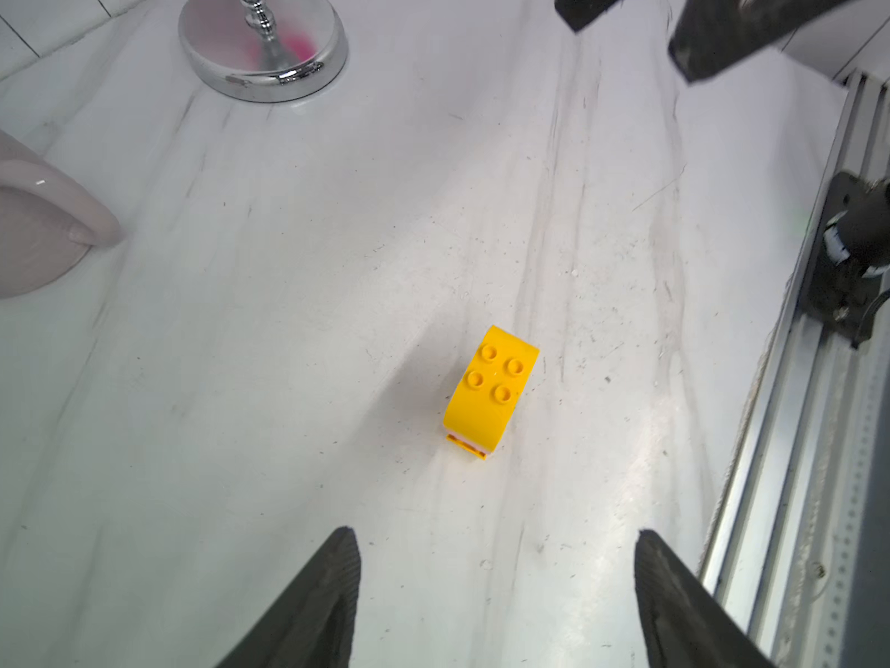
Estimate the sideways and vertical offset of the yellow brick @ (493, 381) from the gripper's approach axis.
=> 0.2 in left / 0.9 in down.
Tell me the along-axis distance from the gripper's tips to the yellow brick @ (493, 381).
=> 4.1 in.
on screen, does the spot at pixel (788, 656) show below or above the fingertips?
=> Below.
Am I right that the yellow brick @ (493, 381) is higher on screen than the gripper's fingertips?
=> Yes.
